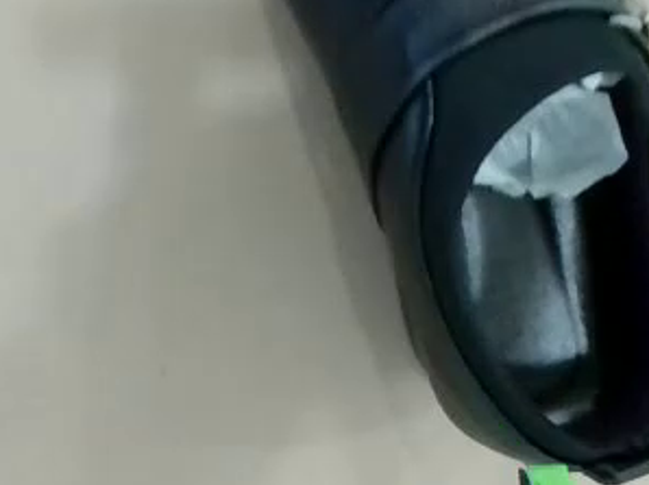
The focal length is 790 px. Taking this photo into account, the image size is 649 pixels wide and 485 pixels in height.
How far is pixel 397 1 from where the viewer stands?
177 millimetres

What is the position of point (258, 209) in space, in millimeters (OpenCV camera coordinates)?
(-21, -10, 251)

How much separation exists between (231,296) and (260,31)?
0.279ft

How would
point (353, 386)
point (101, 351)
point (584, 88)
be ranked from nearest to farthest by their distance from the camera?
point (584, 88) < point (101, 351) < point (353, 386)

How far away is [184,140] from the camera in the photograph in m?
0.24

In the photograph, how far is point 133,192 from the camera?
240mm

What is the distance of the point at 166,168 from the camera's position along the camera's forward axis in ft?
0.79

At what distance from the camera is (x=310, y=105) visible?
0.25 metres

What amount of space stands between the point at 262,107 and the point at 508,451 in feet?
0.42

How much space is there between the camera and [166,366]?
0.830ft

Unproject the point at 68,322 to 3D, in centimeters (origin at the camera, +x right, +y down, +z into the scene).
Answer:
(-8.2, 2.5, 24.3)

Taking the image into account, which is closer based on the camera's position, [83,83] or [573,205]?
[573,205]

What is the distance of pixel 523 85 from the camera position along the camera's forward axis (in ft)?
0.53

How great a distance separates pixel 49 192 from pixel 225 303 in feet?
0.22

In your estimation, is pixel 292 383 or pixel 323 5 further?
pixel 292 383

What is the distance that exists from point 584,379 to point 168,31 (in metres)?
0.16

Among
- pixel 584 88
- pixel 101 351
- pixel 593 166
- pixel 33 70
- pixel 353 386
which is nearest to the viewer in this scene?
pixel 584 88

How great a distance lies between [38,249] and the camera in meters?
0.24

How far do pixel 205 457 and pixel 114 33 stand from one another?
0.470ft

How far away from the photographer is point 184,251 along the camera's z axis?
0.25 meters

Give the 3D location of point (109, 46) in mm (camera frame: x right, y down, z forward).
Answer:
(-65, -60, 231)

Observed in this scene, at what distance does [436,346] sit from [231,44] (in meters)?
0.11

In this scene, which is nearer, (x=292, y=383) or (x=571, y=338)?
(x=571, y=338)
